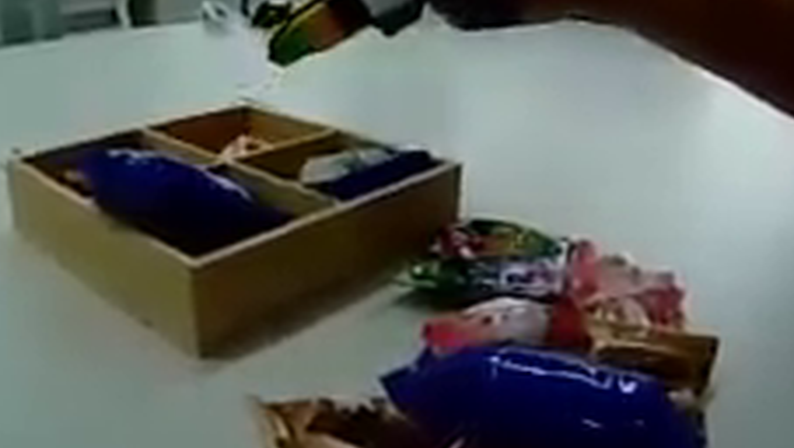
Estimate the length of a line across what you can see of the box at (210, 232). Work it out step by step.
Physical span ≈ 23.3 cm
Opposite edges: (69, 265), (461, 174)
Span in the image = √((461 - 69)² + (265 - 174)²) = 402 px
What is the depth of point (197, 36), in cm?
113.2
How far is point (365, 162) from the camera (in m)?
0.41
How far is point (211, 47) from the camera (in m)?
1.04
